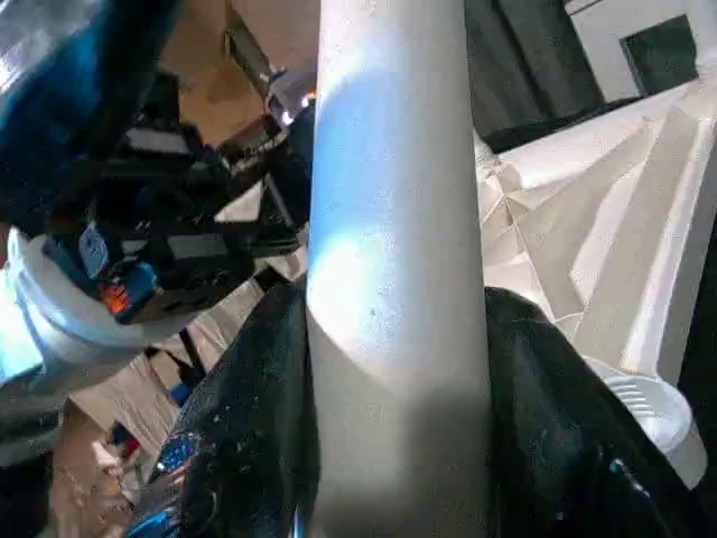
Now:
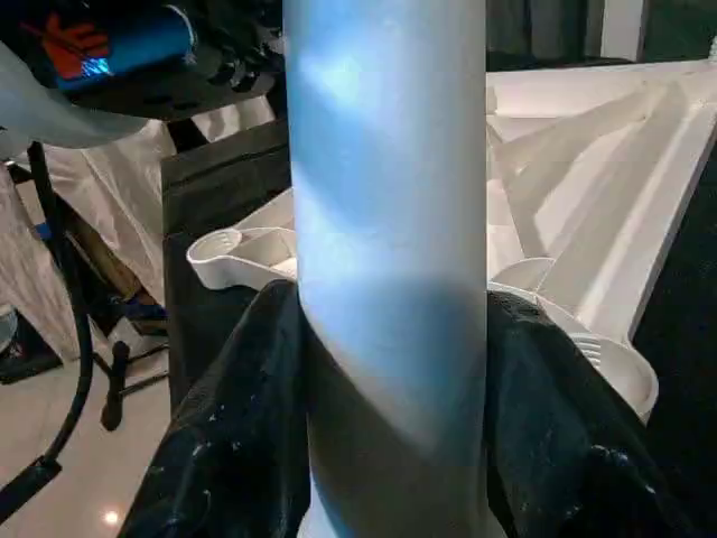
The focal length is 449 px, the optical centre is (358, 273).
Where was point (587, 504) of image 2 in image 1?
on the gripper
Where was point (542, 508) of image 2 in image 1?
on the gripper
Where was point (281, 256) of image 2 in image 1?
hidden
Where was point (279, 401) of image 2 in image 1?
on the gripper
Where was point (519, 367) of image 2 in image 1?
on the gripper
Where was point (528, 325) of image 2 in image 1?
on the gripper
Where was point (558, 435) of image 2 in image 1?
on the gripper
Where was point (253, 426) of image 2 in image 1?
on the gripper
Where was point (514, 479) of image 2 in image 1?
on the gripper
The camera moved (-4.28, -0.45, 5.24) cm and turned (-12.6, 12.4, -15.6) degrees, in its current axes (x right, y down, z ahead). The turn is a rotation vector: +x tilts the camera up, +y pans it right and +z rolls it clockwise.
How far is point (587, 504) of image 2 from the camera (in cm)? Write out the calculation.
Match in image 1: it moves with the camera, so can't triangulate
Estimated depth ≈ 6.0 cm
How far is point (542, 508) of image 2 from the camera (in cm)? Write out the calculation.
Match in image 1: it moves with the camera, so can't triangulate
Estimated depth ≈ 6.9 cm
